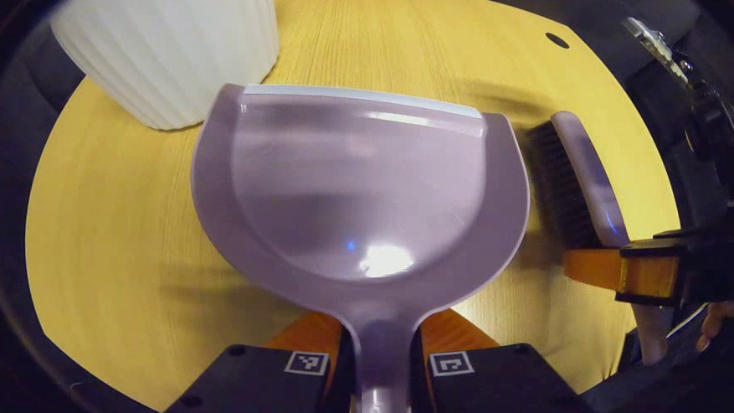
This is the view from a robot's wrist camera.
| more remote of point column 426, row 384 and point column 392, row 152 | Point column 392, row 152. |
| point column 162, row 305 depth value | 11 cm. |
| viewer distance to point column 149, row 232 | 12 cm. |
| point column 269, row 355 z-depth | 7 cm. |
